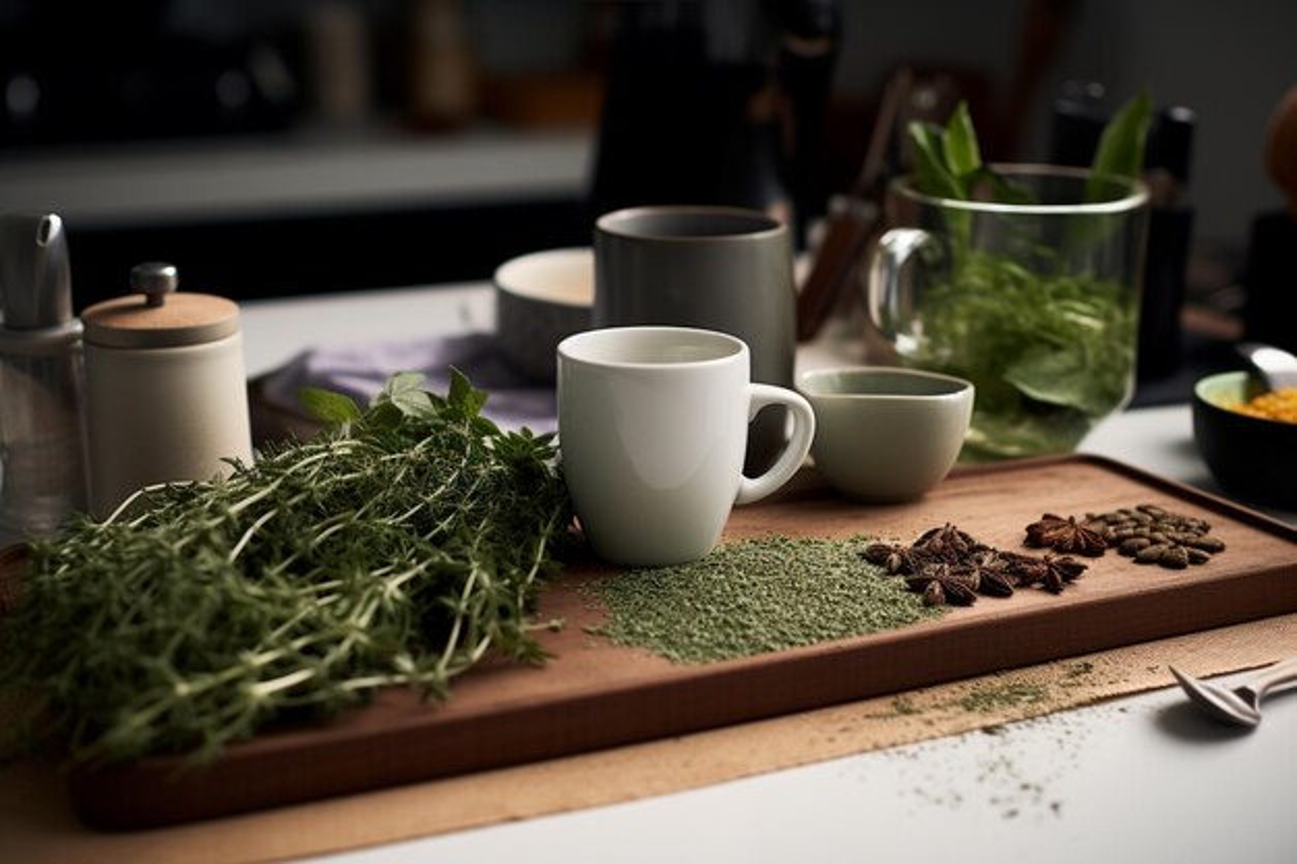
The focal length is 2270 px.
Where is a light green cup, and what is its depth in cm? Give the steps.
Position in the image: (885, 429)
Opposite edges: (815, 423), (966, 432)
Size in pixels = sqrt((966 - 815)^2 + (432 - 423)^2) = 151 px
Real size ≈ 7.0 cm
Distance = focal length * real size / size in pixels = 2270 * 7.0 / 151 = 105.2 cm
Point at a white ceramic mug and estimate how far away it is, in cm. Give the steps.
Position in the image: (664, 438)
Opposite edges: (661, 328), (666, 564)
Size in pixels = sqrt((666 - 661)^2 + (564 - 328)^2) = 236 px
Real size ≈ 9.9 cm
Distance = focal length * real size / size in pixels = 2270 * 9.9 / 236 = 95.2 cm
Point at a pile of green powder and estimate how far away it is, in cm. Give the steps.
Position in the image: (755, 599)
Opposite edges: (610, 612), (941, 608)
Size in pixels = sqrt((941 - 610)^2 + (612 - 608)^2) = 331 px
Real size ≈ 13.7 cm
Distance = focal length * real size / size in pixels = 2270 * 13.7 / 331 = 94.0 cm
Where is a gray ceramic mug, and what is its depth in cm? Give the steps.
Position in the image: (705, 289)
Opposite edges: (620, 210), (792, 376)
Size in pixels = sqrt((792 - 620)^2 + (376 - 210)^2) = 239 px
Real size ≈ 11.1 cm
Distance = focal length * real size / size in pixels = 2270 * 11.1 / 239 = 105.4 cm
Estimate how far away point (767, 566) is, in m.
0.97
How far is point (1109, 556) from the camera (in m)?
0.99
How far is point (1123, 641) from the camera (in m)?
0.95
